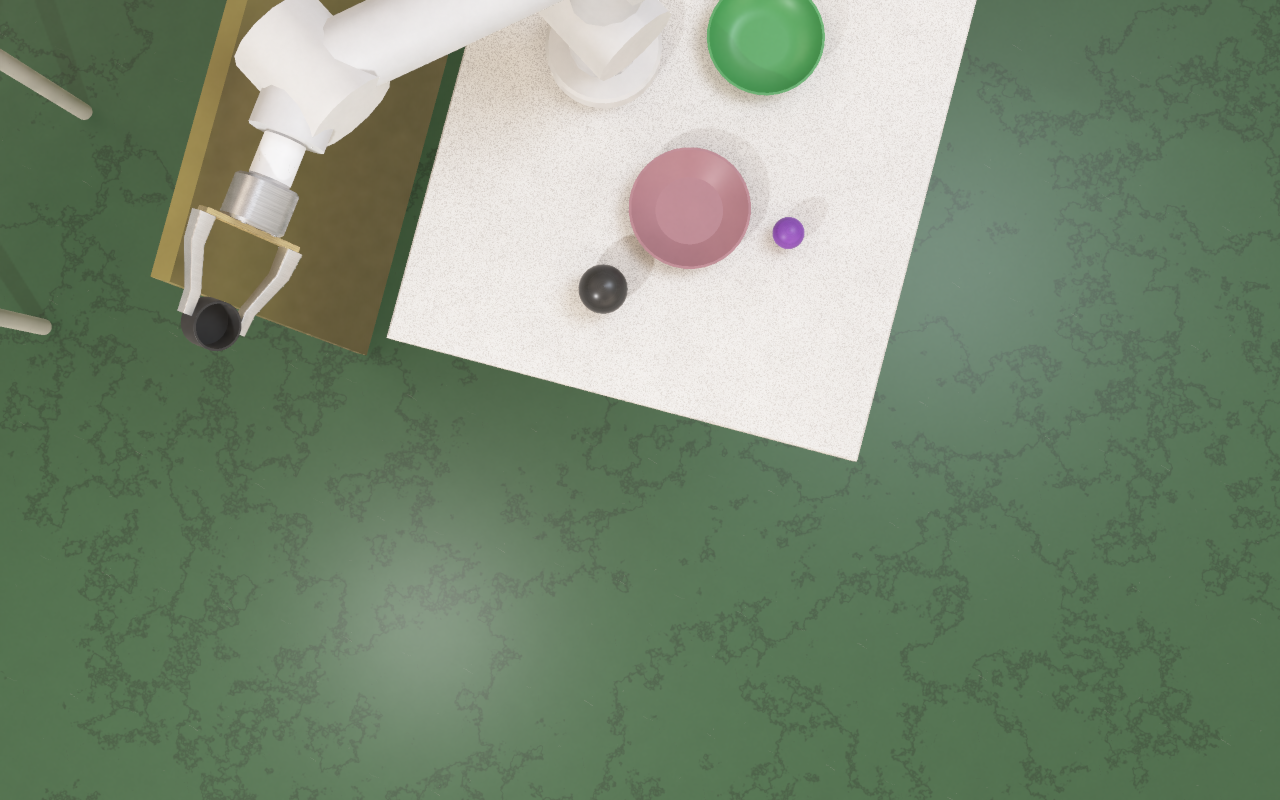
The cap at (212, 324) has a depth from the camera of 1.55 m.
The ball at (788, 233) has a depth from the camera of 1.81 m.
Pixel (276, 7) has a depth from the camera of 1.51 m.
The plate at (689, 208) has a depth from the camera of 1.84 m.
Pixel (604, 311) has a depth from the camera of 1.80 m.
